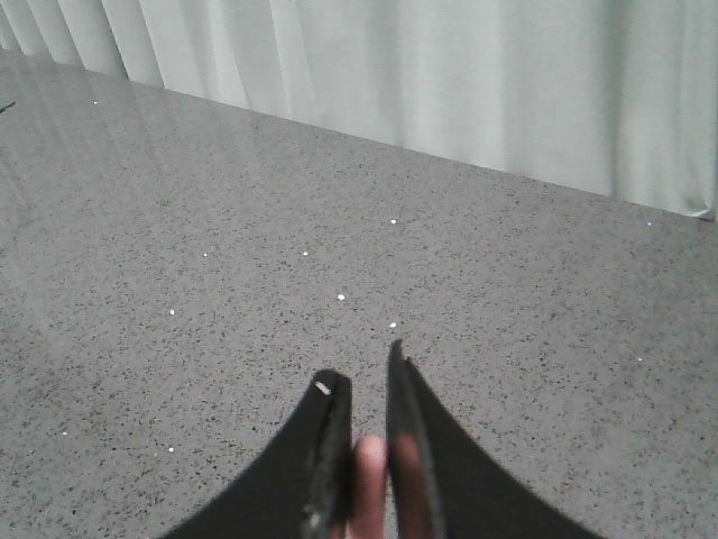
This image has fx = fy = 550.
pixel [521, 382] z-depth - 0.387 meters
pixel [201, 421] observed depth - 0.386 meters
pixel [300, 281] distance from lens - 0.498 meters
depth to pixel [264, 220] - 0.586 meters
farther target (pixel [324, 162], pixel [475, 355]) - pixel [324, 162]
